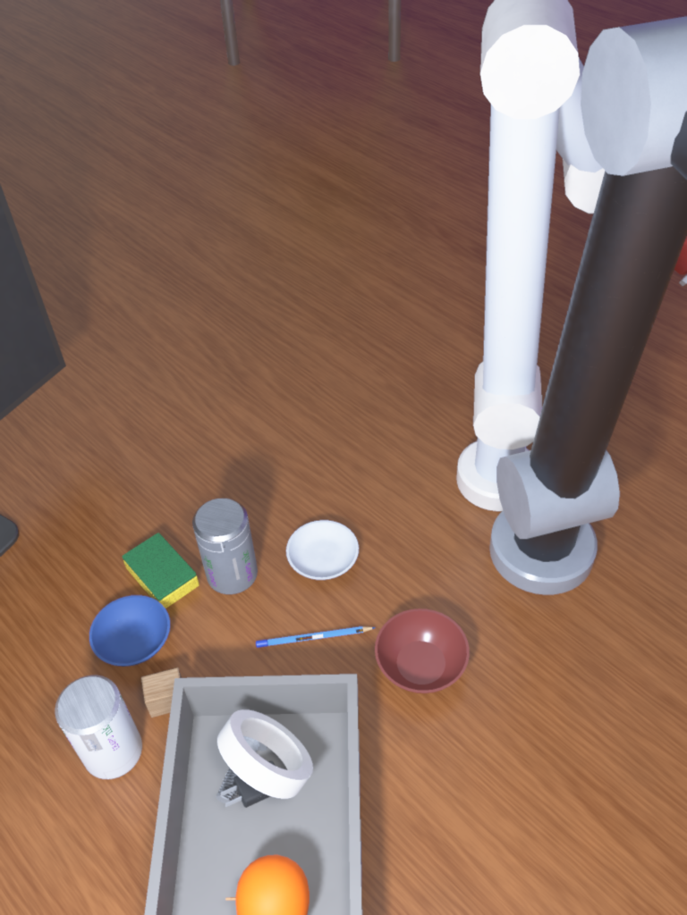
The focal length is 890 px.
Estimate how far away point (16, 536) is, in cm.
120.3
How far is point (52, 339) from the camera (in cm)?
122.5
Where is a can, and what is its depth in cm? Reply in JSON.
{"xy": [225, 545], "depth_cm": 105.6}
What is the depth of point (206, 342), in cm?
146.2
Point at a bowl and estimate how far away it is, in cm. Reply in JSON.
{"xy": [421, 650], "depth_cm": 107.3}
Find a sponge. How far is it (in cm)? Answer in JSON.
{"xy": [160, 570], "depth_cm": 113.3}
